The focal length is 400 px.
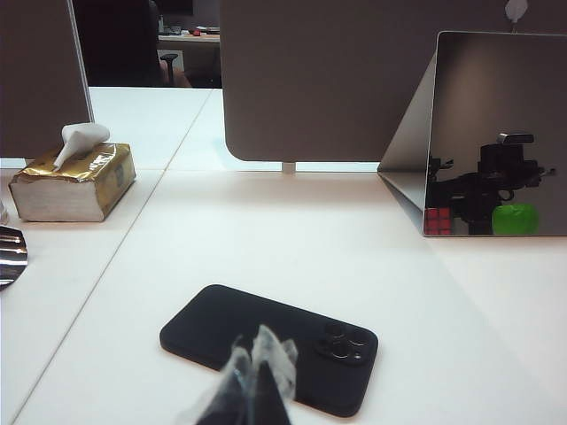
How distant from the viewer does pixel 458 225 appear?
486 mm

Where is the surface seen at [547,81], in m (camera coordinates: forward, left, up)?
(0.461, -0.293, 0.151)

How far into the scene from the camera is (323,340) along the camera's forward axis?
0.31m

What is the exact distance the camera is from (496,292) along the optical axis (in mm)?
392

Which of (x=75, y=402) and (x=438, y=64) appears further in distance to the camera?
(x=438, y=64)

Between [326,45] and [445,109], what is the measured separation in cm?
20.2

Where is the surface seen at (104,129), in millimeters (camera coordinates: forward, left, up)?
(573, 265, 119)

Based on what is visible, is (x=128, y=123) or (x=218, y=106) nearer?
(x=128, y=123)

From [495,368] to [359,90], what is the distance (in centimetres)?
42.1

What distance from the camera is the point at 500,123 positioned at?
1.533ft

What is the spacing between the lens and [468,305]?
37.4cm

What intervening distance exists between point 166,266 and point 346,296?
7.33 inches

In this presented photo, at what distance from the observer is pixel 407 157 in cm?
61.9

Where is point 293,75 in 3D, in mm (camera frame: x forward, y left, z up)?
(580, -4, 199)

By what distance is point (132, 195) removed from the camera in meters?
0.57

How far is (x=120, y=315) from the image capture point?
34.8 centimetres

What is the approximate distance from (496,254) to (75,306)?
43.4 cm

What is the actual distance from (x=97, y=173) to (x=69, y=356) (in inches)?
9.66

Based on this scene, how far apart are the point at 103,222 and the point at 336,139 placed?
0.35 metres

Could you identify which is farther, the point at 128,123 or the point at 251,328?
the point at 128,123

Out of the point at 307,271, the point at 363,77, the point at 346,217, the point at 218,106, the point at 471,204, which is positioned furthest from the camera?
the point at 218,106

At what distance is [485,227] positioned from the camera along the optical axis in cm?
48.8

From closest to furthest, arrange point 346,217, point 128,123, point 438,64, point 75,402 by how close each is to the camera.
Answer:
point 75,402 → point 438,64 → point 346,217 → point 128,123
